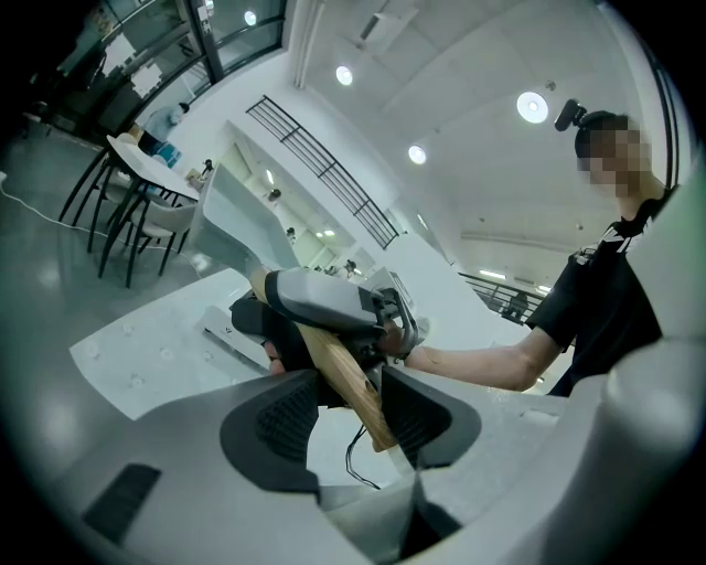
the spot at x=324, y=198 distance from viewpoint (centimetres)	438.9
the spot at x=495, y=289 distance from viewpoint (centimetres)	342.9
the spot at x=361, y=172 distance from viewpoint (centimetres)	471.6
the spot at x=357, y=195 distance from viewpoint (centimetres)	479.8
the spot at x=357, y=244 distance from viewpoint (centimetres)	508.1
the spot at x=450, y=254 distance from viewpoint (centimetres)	638.2
